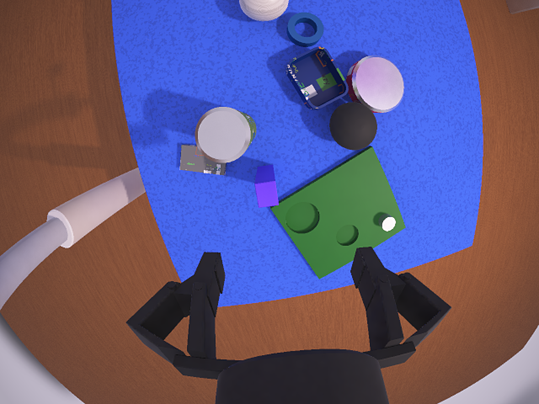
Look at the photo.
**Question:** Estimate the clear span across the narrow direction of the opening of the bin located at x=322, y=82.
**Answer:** Around 5.5 centimeters

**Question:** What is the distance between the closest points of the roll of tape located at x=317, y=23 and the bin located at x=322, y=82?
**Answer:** Around 1.1 centimeters

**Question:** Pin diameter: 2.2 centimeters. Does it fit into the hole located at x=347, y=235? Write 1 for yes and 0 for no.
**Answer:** 1

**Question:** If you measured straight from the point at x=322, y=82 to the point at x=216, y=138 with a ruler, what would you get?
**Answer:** Around 19.7 centimeters

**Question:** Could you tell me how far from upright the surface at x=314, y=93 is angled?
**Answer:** Around 90 degrees

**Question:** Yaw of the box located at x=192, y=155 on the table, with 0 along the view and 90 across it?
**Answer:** Around 80 degrees

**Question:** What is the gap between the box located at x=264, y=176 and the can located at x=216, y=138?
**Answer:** Around 3.5 centimeters

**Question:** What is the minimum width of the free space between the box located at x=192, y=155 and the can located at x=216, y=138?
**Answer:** Around 0.5 centimeters

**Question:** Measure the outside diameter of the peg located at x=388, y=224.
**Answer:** Around 2.5 centimeters

